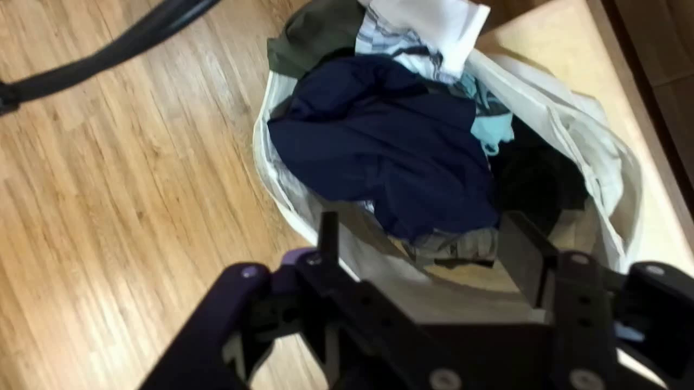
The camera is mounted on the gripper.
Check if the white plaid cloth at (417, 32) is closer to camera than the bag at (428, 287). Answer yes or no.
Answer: yes
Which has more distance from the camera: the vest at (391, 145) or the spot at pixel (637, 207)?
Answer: vest at (391, 145)
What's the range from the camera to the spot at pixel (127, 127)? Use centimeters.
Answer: 147.3
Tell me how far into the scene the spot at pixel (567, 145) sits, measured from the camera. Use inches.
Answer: 13.3
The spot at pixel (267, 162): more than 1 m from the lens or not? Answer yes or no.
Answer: no
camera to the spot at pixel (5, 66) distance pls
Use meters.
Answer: 1.609
